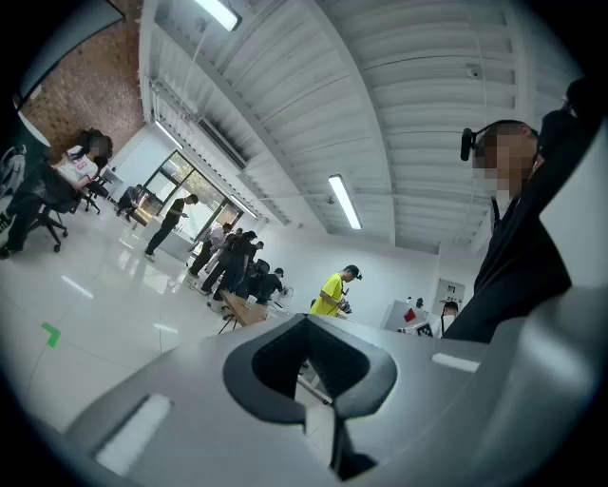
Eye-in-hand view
The camera's distance to the table located at 243,310 comes out to 91 centimeters.
Depth-wise, of the surface at 309,186 and the surface at 428,215, the nearer is the surface at 428,215.
The surface at 225,116 is at a depth of 197 centimeters.
The vector from the surface at 225,116 to the table located at 243,310 has a length of 321 centimeters.
The camera sees the surface at 342,239 at a depth of 352 centimeters.
The actual distance between the surface at 201,167 and the surface at 309,186 is close to 401 centimeters.
The camera's distance to the surface at 260,125 comes out to 191 centimeters.
Of the pair the surface at 201,167 and the surface at 345,284, the one farther out is the surface at 201,167.
